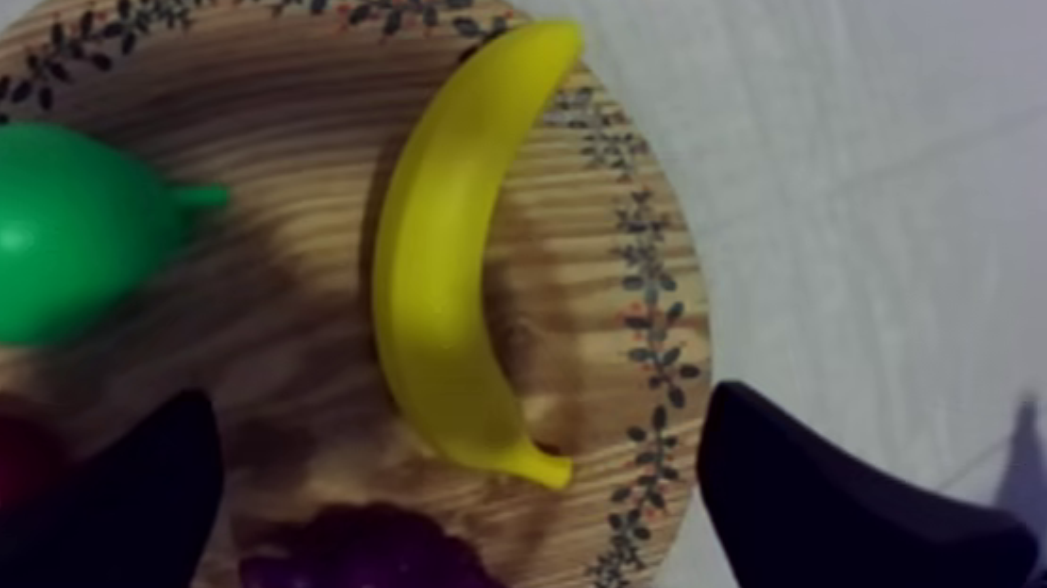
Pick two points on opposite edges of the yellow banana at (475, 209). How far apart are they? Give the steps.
Physical size ≈ 14.0 cm
Endpoints: (469, 466), (480, 49)
Size in pixels = √((480 - 469)² + (466 - 49)²) = 417 px
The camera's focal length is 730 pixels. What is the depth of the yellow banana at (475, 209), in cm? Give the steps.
Depth = focal length · physical size / size in pixels = 730 · 14.0 / 417 = 24.5 cm
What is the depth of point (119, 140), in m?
0.233
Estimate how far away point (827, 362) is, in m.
0.290
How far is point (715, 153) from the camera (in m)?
0.281
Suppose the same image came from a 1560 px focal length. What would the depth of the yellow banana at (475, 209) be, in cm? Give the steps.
Depth = focal length · physical size / size in pixels = 1560 · 14.0 / 417 = 52.4 cm
